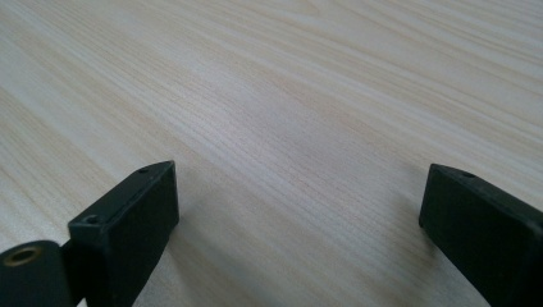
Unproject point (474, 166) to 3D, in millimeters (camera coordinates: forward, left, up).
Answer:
(111, -82, -5)

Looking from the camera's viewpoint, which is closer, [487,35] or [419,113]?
[419,113]

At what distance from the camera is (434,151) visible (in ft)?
0.374

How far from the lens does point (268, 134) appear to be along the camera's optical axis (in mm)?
118

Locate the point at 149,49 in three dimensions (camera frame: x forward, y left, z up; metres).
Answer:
(0.142, 0.062, 0.053)

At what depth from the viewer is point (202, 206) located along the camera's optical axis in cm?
10.4

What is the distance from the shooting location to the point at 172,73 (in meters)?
0.134

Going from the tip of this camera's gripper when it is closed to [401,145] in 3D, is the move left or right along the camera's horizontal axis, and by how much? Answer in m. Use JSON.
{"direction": "right", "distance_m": 0.045}

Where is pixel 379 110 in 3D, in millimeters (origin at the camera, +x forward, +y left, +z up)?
(124, -48, 19)

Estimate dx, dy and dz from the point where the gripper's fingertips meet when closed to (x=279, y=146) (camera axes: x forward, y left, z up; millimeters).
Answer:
(3, 5, 9)

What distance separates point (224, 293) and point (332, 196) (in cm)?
5.0

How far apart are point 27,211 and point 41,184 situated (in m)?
0.011

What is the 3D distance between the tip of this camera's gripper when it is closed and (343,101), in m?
0.041

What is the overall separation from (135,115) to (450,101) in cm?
14.2

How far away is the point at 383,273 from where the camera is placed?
0.093 metres

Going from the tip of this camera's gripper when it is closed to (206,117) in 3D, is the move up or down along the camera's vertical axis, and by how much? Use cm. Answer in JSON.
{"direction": "up", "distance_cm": 2.2}

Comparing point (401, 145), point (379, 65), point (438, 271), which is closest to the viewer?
point (438, 271)

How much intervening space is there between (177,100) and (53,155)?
5.5 cm

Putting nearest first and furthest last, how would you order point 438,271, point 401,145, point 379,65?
point 438,271 → point 401,145 → point 379,65

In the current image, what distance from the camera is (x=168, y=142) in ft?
0.381

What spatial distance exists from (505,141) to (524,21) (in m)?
0.085

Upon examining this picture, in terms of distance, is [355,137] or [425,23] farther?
[425,23]

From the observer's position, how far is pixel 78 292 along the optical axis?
0.172 ft

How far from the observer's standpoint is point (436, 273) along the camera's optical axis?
9.3 cm

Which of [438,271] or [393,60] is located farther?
[393,60]

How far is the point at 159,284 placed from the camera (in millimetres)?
91
